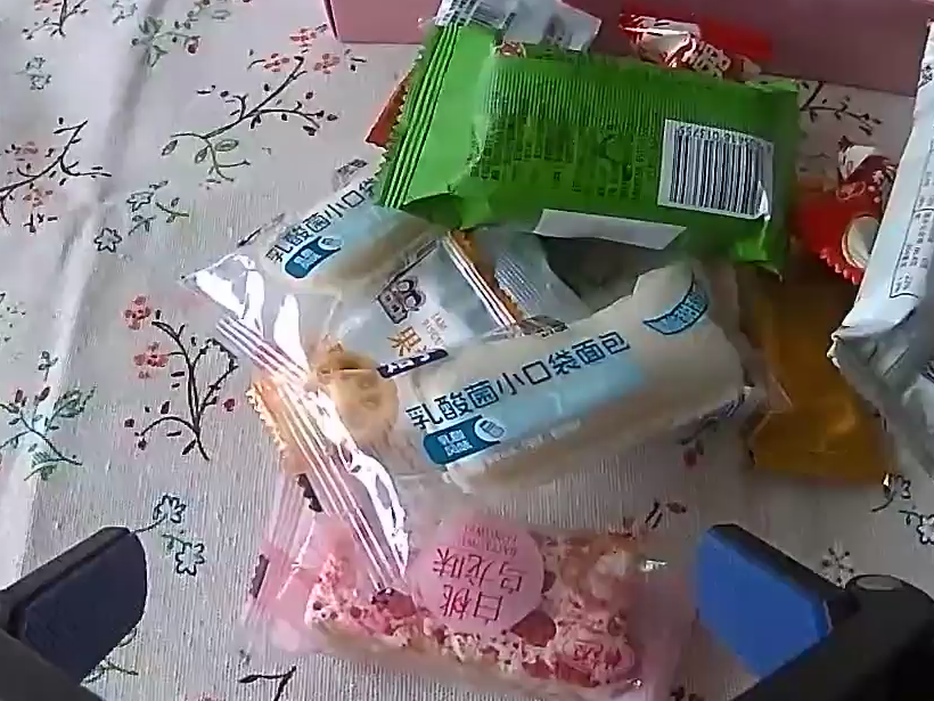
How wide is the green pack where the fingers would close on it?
4.5 cm
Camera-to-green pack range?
19.7 cm
